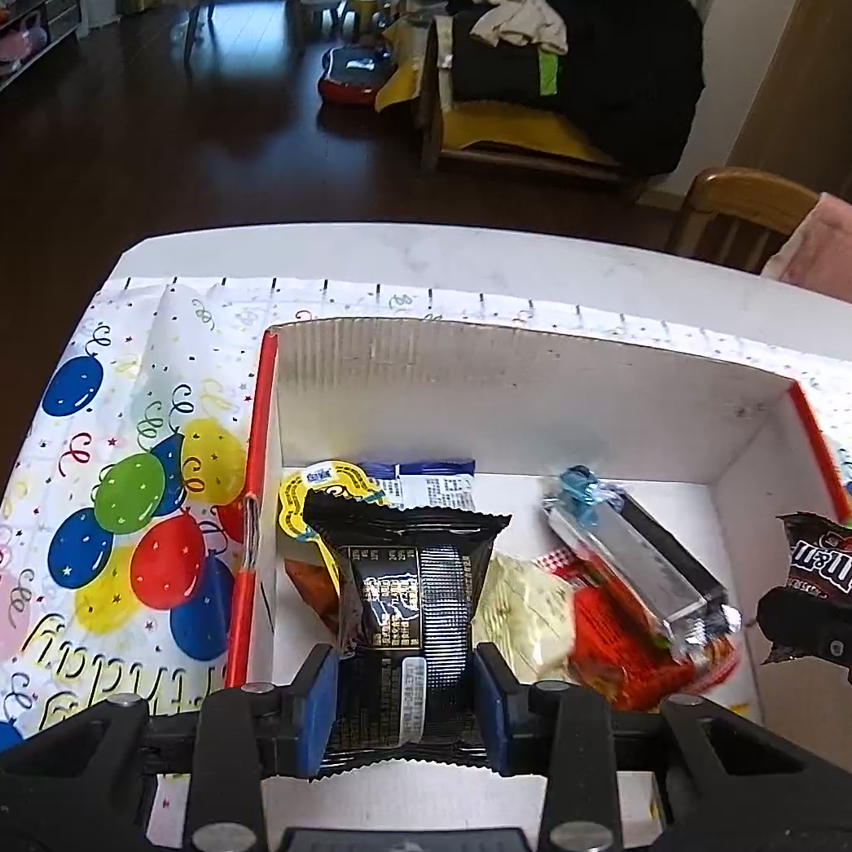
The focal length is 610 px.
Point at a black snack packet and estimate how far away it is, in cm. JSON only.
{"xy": [412, 568], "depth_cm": 15.2}
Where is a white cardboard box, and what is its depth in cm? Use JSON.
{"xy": [716, 446], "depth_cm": 33.3}
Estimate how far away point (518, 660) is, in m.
0.240
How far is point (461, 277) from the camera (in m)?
0.445
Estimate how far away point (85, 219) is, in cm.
158.8
